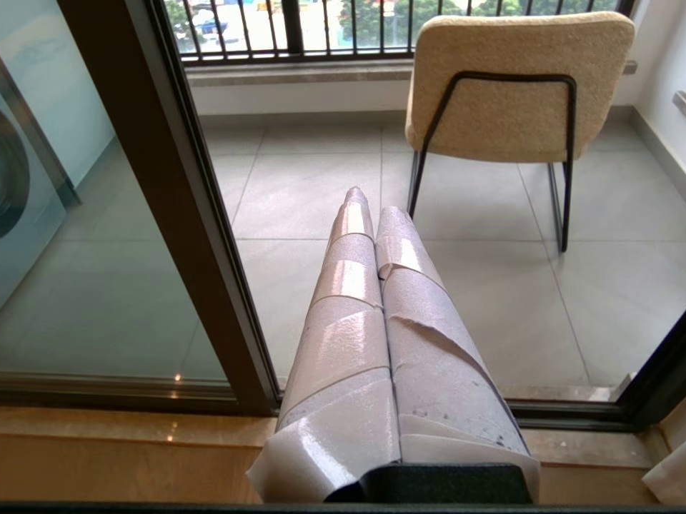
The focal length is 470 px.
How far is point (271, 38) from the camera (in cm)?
214.5
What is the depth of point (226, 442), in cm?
119.8
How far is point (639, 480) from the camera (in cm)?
107.0
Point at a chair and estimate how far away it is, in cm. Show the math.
Position in the image: (511, 86)
Opposite edges: (411, 75), (597, 134)
Span in pixels = √((597 − 411)² + (134 − 75)²) = 195 px
True span ≈ 56.3 cm
Depth = focal length × true span / span in pixels = 470 × 56.3 / 195 = 135.7 cm
